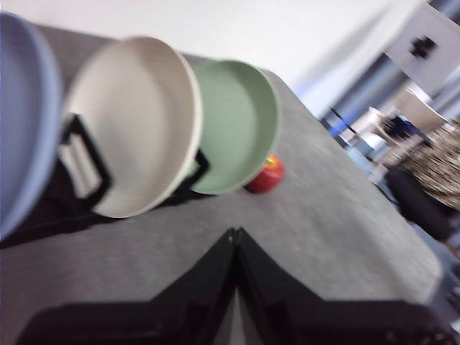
1. The yellow plate near <132, 126>, relative to the gripper: left side or right side?
Left for the yellow plate near <132, 126>.
2. Along the approach direction, how far is the yellow plate near <132, 126> past the fingertips, in inches? A rough figure will do.
Around 11 inches forward.
